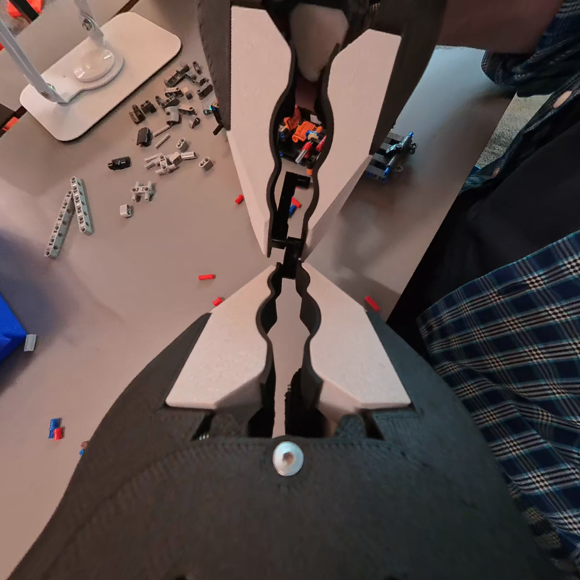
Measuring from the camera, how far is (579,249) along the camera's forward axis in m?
0.120

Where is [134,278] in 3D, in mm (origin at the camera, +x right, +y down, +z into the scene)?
(-164, -12, 257)

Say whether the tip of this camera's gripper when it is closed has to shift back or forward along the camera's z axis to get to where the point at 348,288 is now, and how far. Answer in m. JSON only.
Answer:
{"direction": "forward", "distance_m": 0.071}

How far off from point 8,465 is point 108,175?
31.4 centimetres

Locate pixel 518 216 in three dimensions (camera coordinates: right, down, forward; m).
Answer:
(0.170, -0.055, 0.181)

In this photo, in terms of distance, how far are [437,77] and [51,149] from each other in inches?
19.58

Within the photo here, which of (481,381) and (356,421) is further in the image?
(481,381)

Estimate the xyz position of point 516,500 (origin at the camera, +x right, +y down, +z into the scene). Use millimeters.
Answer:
(167, 155, 179)

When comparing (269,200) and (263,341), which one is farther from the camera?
(269,200)

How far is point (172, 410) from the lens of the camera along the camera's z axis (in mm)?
62

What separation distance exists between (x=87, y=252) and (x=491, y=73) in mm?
451

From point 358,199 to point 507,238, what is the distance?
0.412 feet

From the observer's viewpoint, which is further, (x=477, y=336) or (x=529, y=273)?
(x=477, y=336)

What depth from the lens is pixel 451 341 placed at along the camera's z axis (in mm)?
194

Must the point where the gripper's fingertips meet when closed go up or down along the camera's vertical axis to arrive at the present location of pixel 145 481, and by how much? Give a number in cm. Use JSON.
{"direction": "down", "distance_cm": 5.2}

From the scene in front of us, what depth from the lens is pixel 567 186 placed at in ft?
0.506

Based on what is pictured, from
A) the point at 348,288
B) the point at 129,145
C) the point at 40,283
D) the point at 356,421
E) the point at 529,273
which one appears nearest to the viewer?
the point at 356,421

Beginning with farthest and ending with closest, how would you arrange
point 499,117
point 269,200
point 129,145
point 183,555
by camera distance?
1. point 129,145
2. point 499,117
3. point 269,200
4. point 183,555

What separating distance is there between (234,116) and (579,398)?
8.86 inches

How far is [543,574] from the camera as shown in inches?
1.53

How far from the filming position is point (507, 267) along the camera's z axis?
0.503ft

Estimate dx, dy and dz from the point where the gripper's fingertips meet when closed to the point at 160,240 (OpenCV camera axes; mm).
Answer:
(-141, -39, 114)

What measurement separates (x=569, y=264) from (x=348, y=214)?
0.159m

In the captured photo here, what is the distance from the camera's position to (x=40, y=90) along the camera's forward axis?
322 millimetres

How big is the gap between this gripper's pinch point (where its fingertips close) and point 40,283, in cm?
30.3

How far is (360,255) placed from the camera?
0.230m

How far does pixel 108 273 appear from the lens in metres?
0.262
